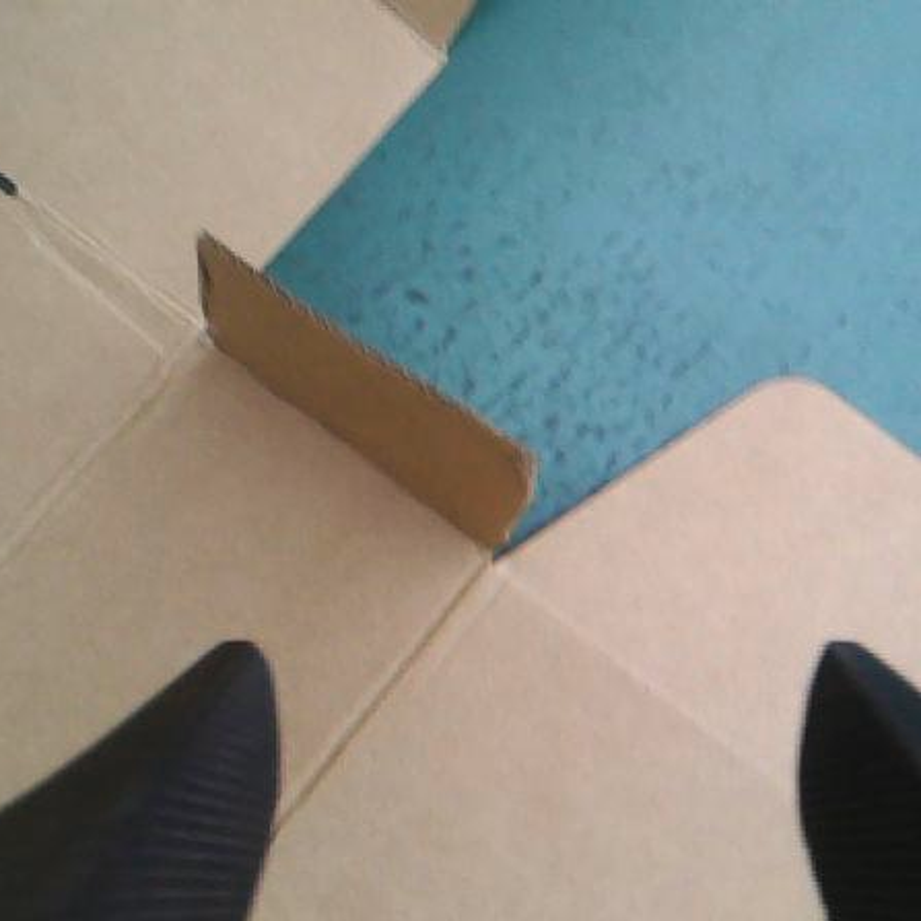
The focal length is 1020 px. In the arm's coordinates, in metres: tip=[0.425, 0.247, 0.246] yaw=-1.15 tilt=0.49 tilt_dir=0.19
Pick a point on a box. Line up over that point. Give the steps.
Box: at (542, 736)
Going straight down, the gripper lands at: (454, 624)
Gap right in the image ≈ 0.026 m
Gap up in the image ≈ -0.029 m
Image right, in the arm's axes = (cos(yaw), sin(yaw)) = (cos(-1.15), sin(-1.15)) = (0.408, -0.913)
Image up, in the arm's axes = (-sin(yaw), cos(yaw)) = (0.913, 0.408)
Move = gap right · image right + gap up · image up = 0.026 · (0.408, -0.913) + (-0.029) · (0.913, 0.408) = (-0.016, -0.036) m
Target = tip + move = (0.425, 0.247) + (-0.016, -0.036) = (0.409, 0.211) m
Distance to move = √((-0.016)² + (-0.036)²) = 0.039 m
Lined up to begin with (within 0.02 m)? 0.039 ≥ 0.02, so no
